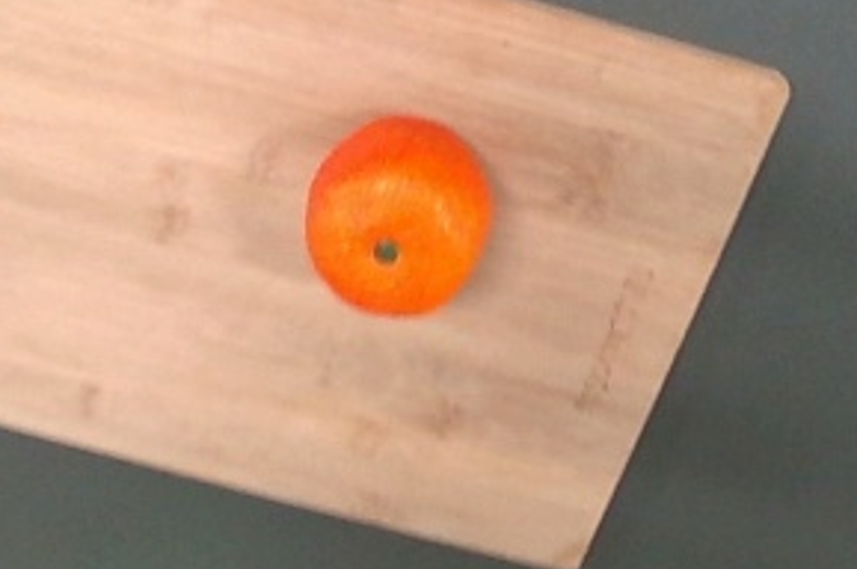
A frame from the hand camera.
Depth to the orange @ column 401, row 217, please.
1. 9.1 inches 2. 15.5 inches 3. 26.5 inches
-> 2. 15.5 inches
Set the gripper width for the orange @ column 401, row 217: how wide is it?
1. 1.5 inches 2. 2.6 inches
-> 2. 2.6 inches
